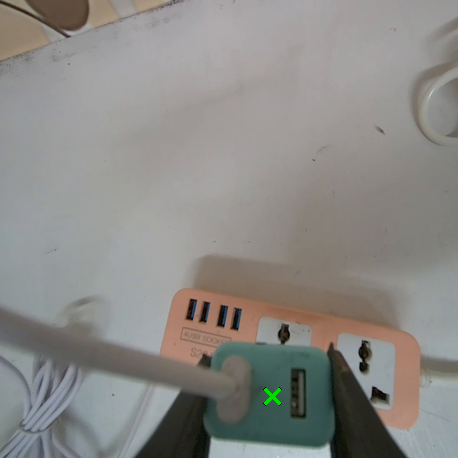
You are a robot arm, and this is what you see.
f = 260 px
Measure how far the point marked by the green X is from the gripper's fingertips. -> 0.8 inches
